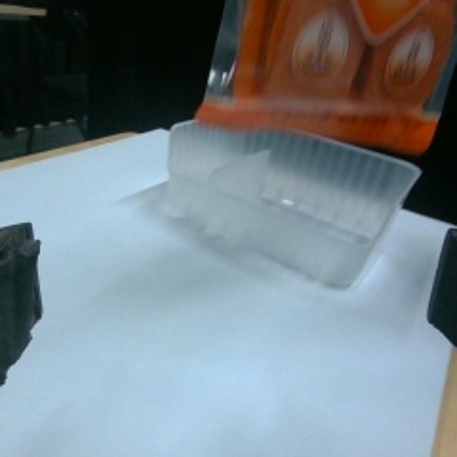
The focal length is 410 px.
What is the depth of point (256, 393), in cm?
26.3
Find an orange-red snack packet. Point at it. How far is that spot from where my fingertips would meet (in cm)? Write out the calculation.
Where the fingertips would meet: pixel (231, 256), depth ~ 11.4 cm
Orange-red snack packet: pixel (332, 69), depth ~ 29.8 cm
Forward = object depth - fingertip depth = 29.8 - 11.4 = 18.4 cm
Right of the fingertips ~ 8.9 cm
Down from the fingertips ~ -12.3 cm
Distance = sqrt(forward**2 + right**2 + down**2) = sqrt(18.4**2 + 8.9**2 + (-12.3)**2) = 23.9 cm
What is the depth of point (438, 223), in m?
0.531
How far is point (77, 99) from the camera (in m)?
1.735
